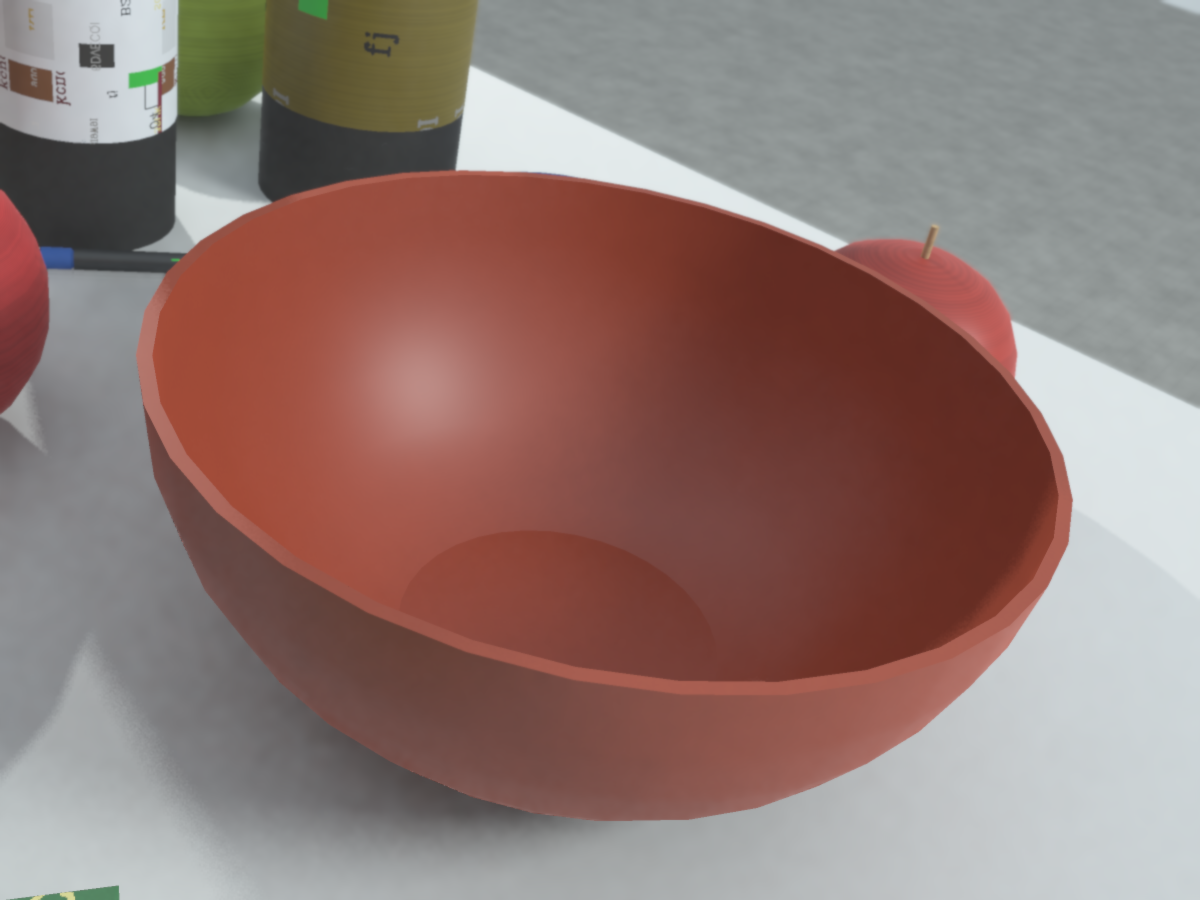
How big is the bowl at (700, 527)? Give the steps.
Physical span: about 17.0 cm
Edge pixels: (141, 388), (1030, 610)
Span in the image = sqrt((1030 - 141)^2 + (610 - 388)^2) = 916 px
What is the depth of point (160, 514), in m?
0.352
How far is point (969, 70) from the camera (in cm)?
322.6
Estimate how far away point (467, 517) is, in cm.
36.5
